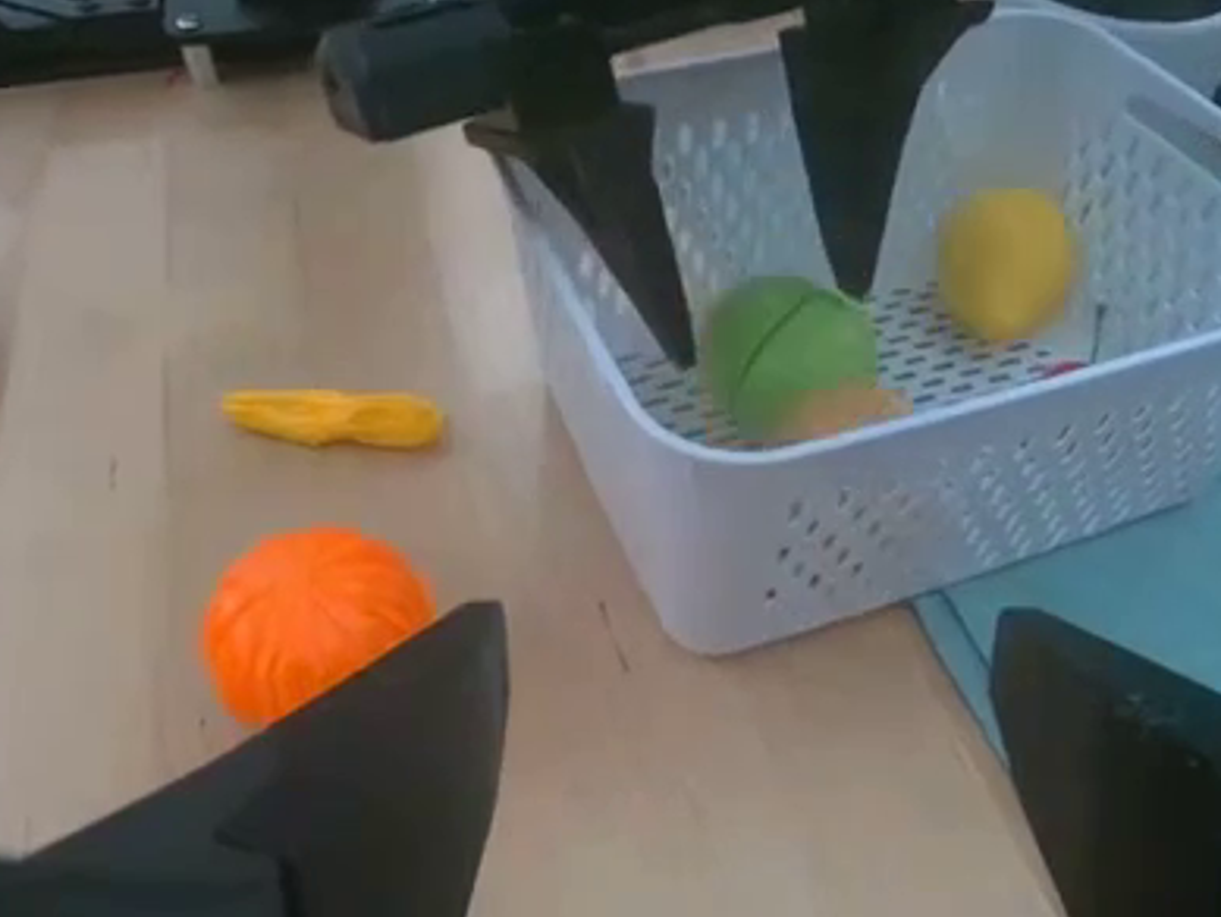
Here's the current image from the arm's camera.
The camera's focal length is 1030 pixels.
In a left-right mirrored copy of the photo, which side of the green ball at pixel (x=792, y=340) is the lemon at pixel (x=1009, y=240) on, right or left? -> left
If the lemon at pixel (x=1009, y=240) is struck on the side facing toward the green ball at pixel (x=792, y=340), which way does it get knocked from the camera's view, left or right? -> right
